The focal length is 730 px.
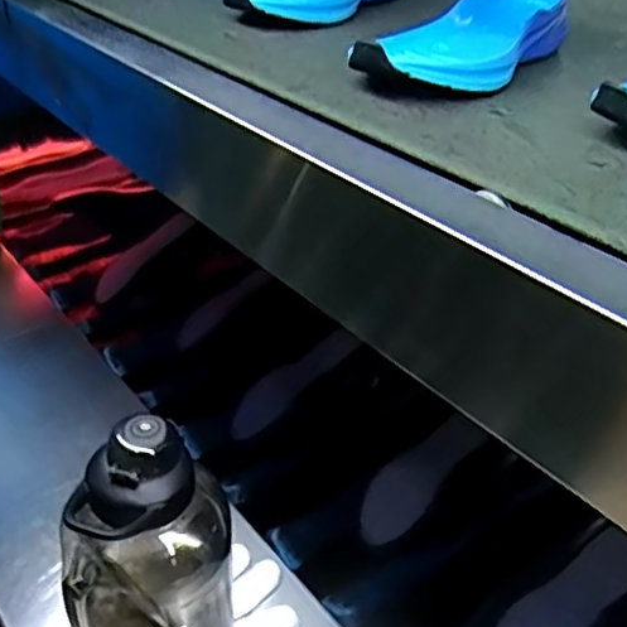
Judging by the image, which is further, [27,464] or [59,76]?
[27,464]

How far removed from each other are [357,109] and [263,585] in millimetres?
413

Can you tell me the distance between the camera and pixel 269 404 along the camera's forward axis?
86.4 centimetres

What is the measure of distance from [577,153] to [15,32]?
53.4cm

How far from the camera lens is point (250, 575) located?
25.61 inches

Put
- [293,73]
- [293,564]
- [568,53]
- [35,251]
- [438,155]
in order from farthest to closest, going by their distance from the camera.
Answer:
[35,251]
[293,564]
[568,53]
[293,73]
[438,155]

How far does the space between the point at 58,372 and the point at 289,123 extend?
56.1 centimetres

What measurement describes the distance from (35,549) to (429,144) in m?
0.506

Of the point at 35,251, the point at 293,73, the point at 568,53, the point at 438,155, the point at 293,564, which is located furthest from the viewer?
the point at 35,251

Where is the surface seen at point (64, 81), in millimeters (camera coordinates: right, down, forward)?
(-223, -208, 653)

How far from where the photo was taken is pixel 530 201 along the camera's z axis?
0.396 m

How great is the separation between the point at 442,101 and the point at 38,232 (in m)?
0.856

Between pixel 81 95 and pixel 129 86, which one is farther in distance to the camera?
pixel 81 95

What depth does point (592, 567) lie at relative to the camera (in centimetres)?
67.1

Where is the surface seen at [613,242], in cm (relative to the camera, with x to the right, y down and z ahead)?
(14.3, -3.3, 36.3)

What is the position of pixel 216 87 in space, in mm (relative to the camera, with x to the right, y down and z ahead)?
(-68, -156, 512)

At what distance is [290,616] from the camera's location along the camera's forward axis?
0.615 m

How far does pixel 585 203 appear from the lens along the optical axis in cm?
39.1

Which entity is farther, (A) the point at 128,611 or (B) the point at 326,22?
(B) the point at 326,22

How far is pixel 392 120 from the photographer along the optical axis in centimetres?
48.2

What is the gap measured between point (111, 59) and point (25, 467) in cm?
43.0

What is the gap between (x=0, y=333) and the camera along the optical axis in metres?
0.922

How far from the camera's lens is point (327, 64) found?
568 mm
